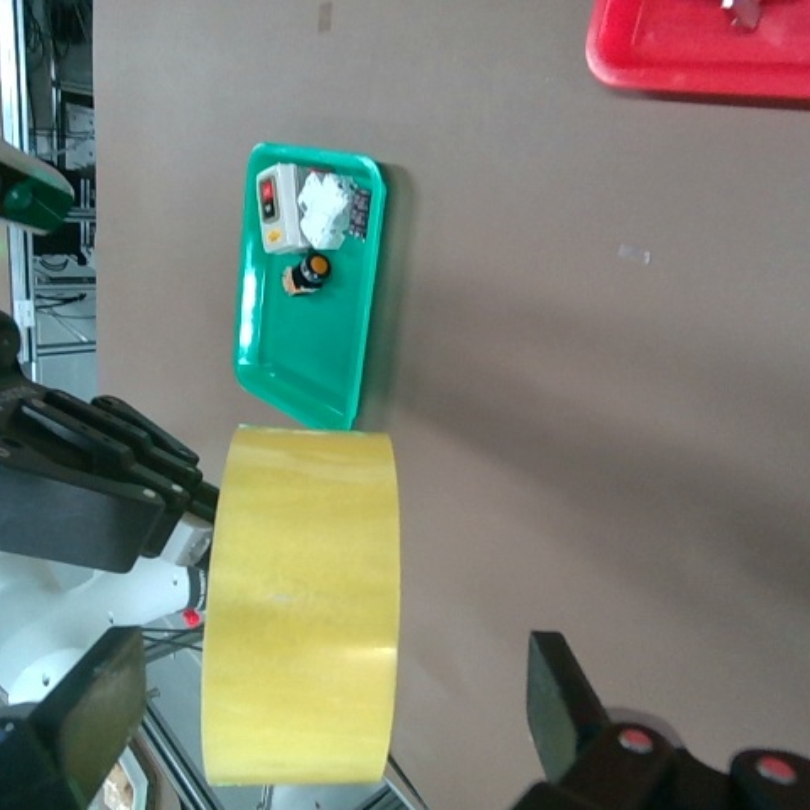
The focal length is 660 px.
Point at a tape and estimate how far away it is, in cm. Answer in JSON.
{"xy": [302, 599], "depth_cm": 17.2}
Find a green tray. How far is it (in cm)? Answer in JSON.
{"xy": [299, 346], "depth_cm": 88.0}
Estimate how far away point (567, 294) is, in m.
0.583
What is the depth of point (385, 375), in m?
0.772
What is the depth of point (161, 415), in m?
1.252
